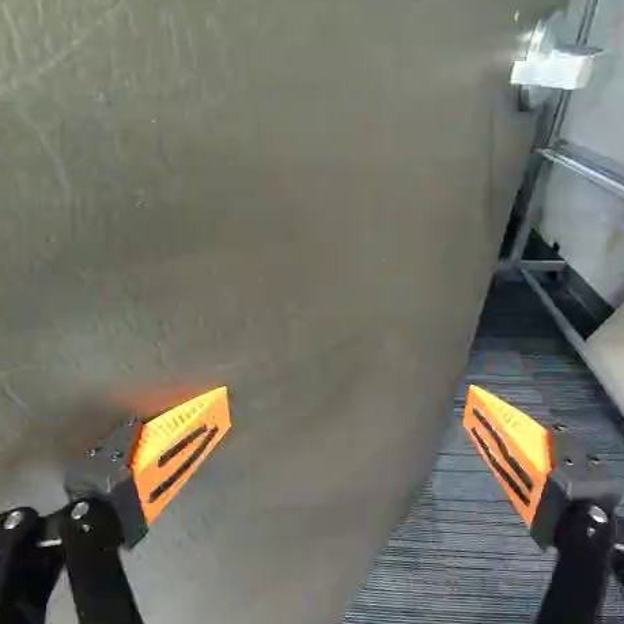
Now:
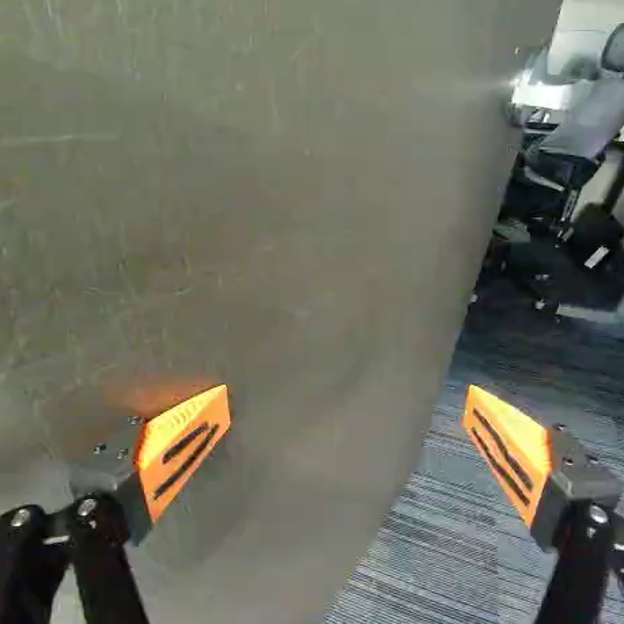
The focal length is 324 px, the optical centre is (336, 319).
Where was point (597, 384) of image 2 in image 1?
[502, 324]
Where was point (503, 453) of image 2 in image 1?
on the gripper
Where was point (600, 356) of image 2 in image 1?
[503, 300]
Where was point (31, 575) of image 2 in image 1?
on the gripper
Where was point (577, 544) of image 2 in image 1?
on the gripper
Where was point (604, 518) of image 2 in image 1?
on the gripper
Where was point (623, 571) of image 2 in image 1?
on the gripper
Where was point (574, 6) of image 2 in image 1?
out of view
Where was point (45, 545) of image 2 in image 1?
on the gripper
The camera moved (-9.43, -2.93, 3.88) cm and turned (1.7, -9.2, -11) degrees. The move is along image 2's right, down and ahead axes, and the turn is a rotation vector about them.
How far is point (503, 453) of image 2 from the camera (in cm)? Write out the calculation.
Same point in image 1: it moves with the camera, so can't triangulate
Depth ≈ 13.9 cm
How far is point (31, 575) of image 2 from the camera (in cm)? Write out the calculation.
Same point in image 1: it moves with the camera, so can't triangulate
Depth ≈ 9.8 cm
